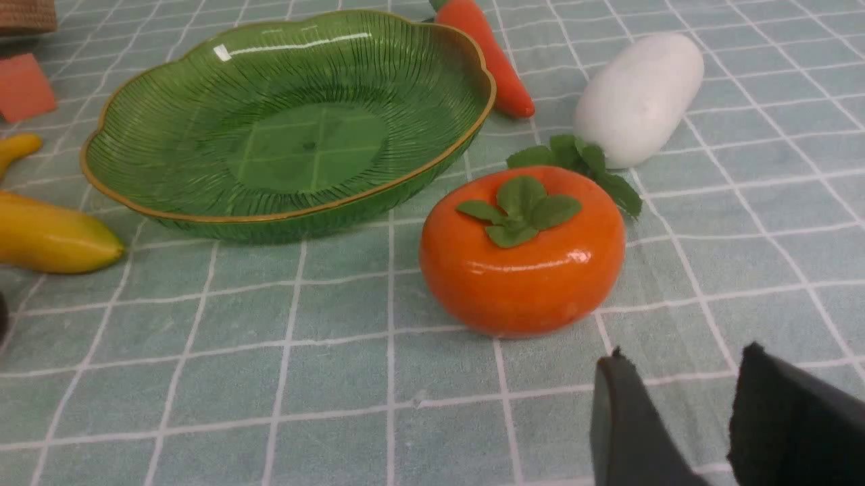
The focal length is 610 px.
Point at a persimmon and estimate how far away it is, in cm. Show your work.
Location: (523, 253)
Endpoints: (420, 243), (624, 257)
Span in pixels = sqrt((624 - 420)^2 + (257 - 243)^2) = 204 px
Actual span ≈ 8.5 cm
Depth = focal length * actual span / span in pixels = 610 * 8.5 / 204 = 25.4 cm
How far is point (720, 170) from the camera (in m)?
0.354
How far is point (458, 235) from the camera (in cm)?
25.0
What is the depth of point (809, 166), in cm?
35.0
